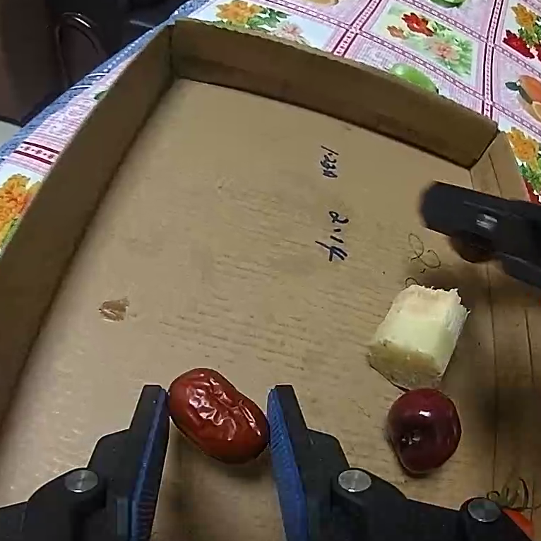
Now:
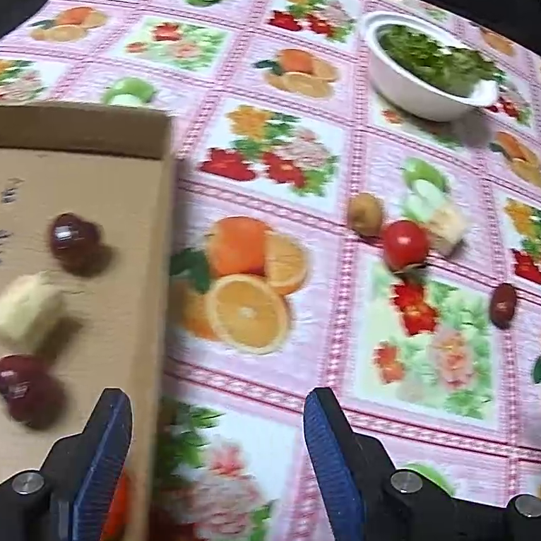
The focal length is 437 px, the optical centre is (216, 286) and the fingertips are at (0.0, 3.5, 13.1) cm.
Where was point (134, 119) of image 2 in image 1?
[460, 115]
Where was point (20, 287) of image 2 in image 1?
[429, 304]
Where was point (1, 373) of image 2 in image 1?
[416, 412]
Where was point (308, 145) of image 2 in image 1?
out of view
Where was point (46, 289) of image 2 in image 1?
[460, 312]
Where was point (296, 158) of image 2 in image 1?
out of view
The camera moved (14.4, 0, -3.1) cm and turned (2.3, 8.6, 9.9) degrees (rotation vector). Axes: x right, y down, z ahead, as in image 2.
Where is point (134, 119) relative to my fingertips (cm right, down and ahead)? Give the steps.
In image 1: (460, 115)
Lens distortion: too large to triangulate
Estimated depth: about 26.1 cm
Right of the camera: about -5.2 cm
Down from the camera: about -10.6 cm
From the fingertips = (right, down, depth) - fingertips = (-5.2, -10.6, 26.1) - (0.0, 3.5, 13.1) = (-5.2, -14.1, 13.0) cm
Between the fingers? no
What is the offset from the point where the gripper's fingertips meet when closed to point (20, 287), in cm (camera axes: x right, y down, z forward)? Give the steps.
In image 1: (429, 304)
Lens distortion: too large to triangulate
Estimated depth: about 18.4 cm
Right of the camera: about -8.9 cm
Down from the camera: about 0.1 cm
From the fingertips = (right, down, depth) - fingertips = (-8.9, 0.1, 18.4) - (0.0, 3.5, 13.1) = (-8.9, -3.4, 5.3) cm
Between the fingers? no
